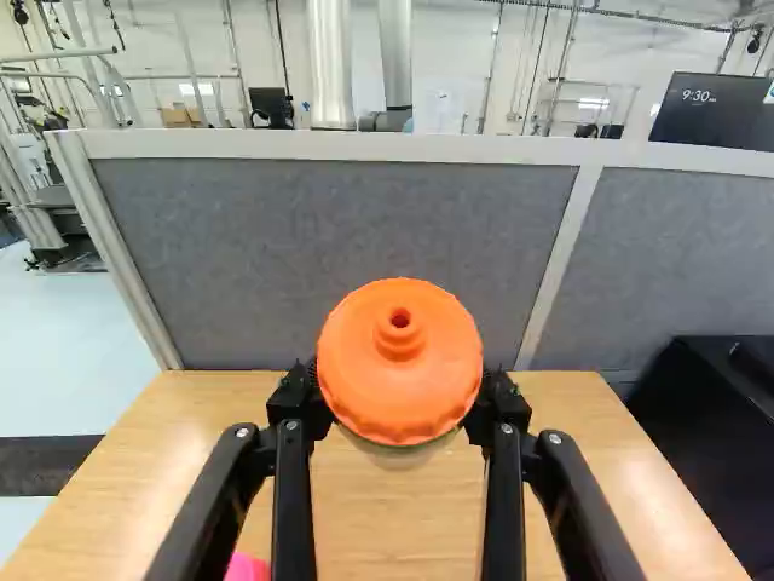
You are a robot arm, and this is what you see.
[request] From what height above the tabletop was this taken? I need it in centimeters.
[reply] Approx. 52.8 cm.
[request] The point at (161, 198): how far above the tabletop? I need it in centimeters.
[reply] Approx. 39.6 cm.
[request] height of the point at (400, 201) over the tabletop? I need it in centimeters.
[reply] Approx. 39.8 cm.
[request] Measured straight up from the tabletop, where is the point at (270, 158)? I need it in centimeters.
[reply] Approx. 46.2 cm.
